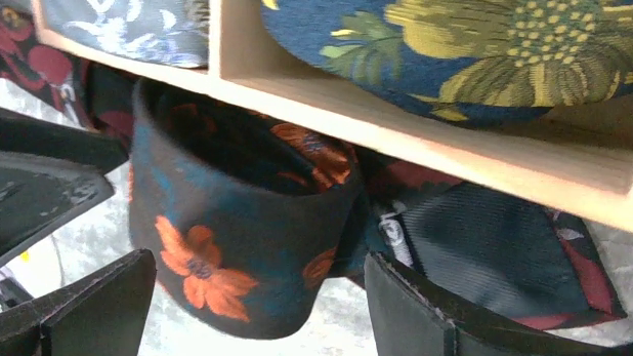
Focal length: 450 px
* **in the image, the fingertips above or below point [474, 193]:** Below.
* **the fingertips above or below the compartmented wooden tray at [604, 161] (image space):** Below.
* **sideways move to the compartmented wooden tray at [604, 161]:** 7.8 centimetres right.
